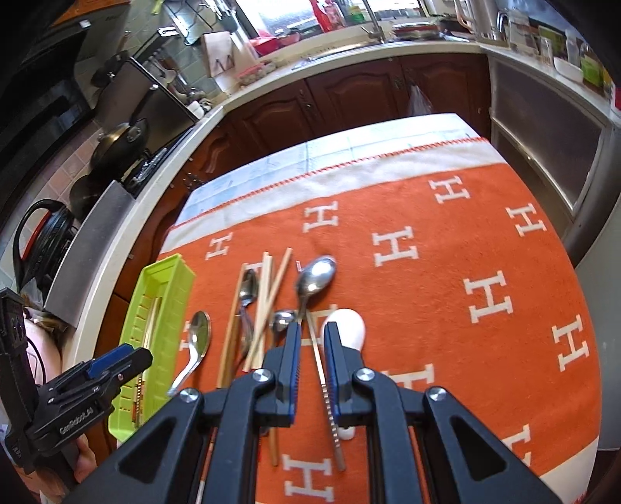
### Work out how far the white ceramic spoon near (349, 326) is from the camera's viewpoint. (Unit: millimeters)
About 204 mm.

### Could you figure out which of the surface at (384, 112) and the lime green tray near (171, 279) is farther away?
The farther one is the surface at (384, 112).

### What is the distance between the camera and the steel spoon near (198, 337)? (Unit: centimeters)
Estimated at 27.1 cm.

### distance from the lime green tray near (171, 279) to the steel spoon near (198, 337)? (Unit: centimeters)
They're about 9.4 cm apart.

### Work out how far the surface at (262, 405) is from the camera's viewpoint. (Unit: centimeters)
About 6.8 cm.

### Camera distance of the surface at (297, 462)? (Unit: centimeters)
Maybe 16.0 cm.

